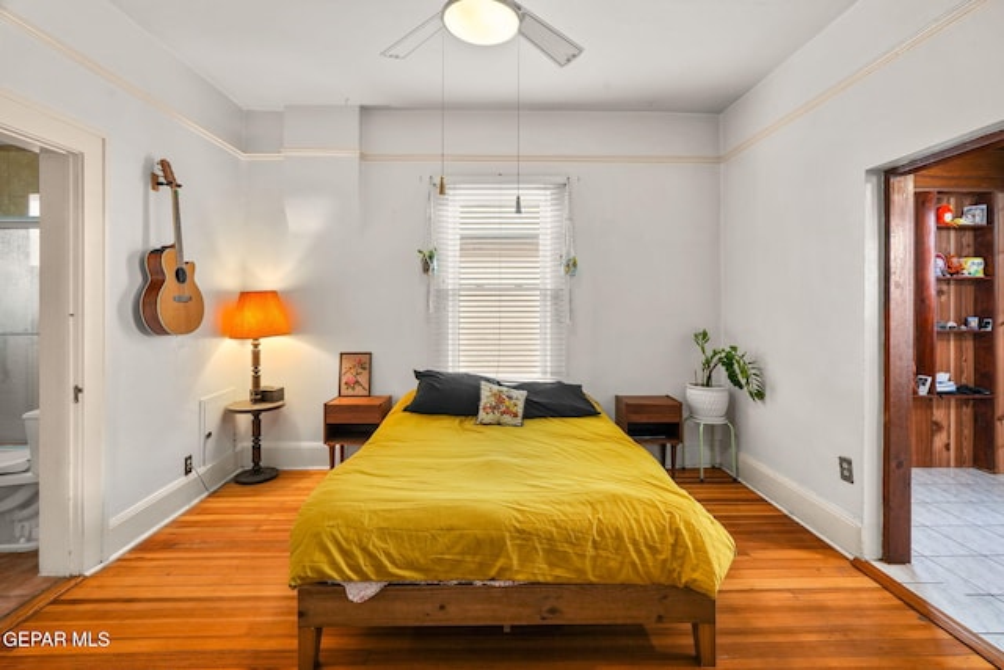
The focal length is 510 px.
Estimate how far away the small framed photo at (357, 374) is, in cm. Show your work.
Opposite edges: (355, 351), (355, 396)
Real size ~ 35.9 cm
Apparent size = 396 - 351 = 45 px
Depth = focal length * real size / apparent size = 510 * 35.9 / 45 = 406.9 cm
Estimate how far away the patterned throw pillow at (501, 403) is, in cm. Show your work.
Opposite edges: (479, 402), (524, 409)
Real size ~ 29.9 cm
Apparent size = sqrt((524 - 479)**2 + (409 - 402)**2) = 46 px
Depth = focal length * real size / apparent size = 510 * 29.9 / 46 = 331.5 cm
